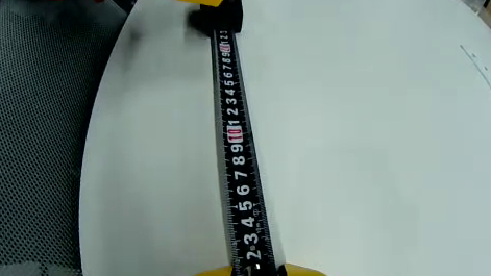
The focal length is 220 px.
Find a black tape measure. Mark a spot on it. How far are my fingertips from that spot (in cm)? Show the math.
Where the fingertips would meet: pixel (266, 262), depth ~ 12.5 cm
Black tape measure: pixel (246, 220), depth ~ 12.0 cm
Forward = object depth - fingertip depth = 12.0 - 12.5 = -0.5 cm
Right of the fingertips ~ -1.1 cm
Down from the fingertips ~ -2.9 cm
Straight-line distance = sqrt(forward**2 + right**2 + down**2) = sqrt((-0.5)**2 + (-1.1)**2 + (-2.9)**2) = 3.1 cm
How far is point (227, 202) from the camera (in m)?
0.124
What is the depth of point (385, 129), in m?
0.163
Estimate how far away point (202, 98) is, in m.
0.176
